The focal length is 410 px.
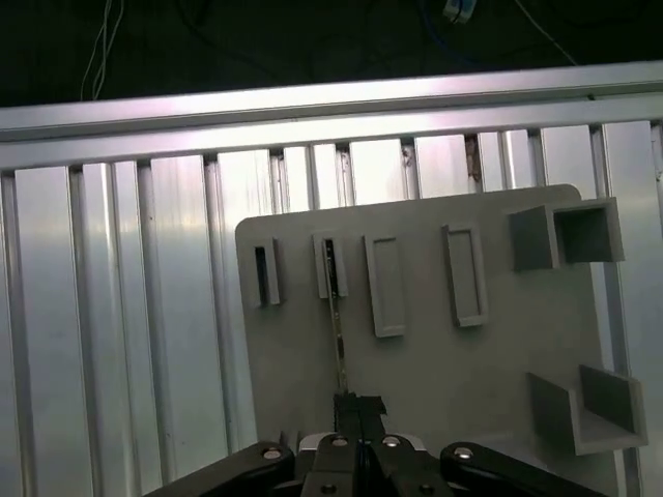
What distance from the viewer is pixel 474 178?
256mm

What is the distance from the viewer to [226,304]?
244 mm

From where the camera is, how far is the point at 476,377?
239 mm

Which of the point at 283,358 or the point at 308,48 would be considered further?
the point at 308,48

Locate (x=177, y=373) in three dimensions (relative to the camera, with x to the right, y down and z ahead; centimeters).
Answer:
(-9.0, 7.0, 24.1)

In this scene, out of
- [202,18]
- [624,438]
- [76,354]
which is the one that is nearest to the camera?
[624,438]

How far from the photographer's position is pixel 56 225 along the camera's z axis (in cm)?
24.0

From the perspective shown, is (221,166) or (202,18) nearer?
(221,166)

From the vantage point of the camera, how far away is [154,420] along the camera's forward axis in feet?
0.79

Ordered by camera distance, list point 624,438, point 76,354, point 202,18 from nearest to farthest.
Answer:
point 624,438, point 76,354, point 202,18

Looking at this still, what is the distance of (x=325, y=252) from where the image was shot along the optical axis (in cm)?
20.9

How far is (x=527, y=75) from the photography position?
0.829 feet

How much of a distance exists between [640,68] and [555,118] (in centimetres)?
6.3

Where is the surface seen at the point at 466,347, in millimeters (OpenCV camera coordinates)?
(80, 54, 239)

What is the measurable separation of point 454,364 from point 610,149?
167 millimetres

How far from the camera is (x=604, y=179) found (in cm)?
25.6

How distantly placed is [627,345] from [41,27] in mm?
1413

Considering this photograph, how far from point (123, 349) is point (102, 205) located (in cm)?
8.7

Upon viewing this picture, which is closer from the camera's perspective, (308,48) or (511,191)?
(511,191)

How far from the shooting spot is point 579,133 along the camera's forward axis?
25.3 cm

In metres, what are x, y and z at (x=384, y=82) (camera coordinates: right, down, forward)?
(0.034, -0.105, 0.249)

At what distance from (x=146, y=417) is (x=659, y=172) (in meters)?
0.35

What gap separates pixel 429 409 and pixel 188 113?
225 mm
